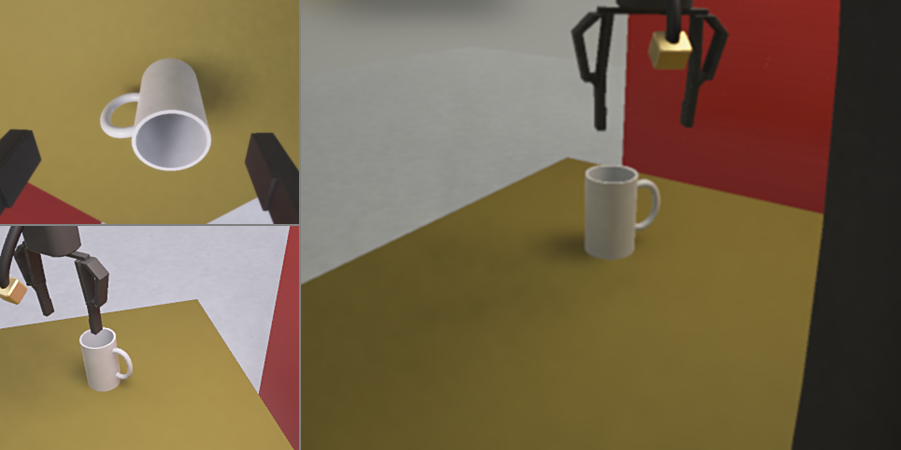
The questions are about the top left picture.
Please report the distance between the lens and the mug near column 166, row 130. [centimeters] Format: JSON

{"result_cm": 27.3}

The point at column 112, row 169 and the point at column 284, row 121: which of them is farther from the lens? Format: JSON

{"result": "point at column 112, row 169"}

distance camera the point at column 43, row 195
[centimeters] Format: JSON

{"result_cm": 68.7}

Which is farther out, the point at column 110, row 70 or the point at column 220, row 189? Format: JSON

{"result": "point at column 220, row 189"}

How far from the camera would you say the point at column 89, row 116 is in centimeters? Format: JSON

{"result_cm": 33.2}

How far does the camera sit from the point at column 72, row 66 in centimeters? Format: JSON

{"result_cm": 29.3}

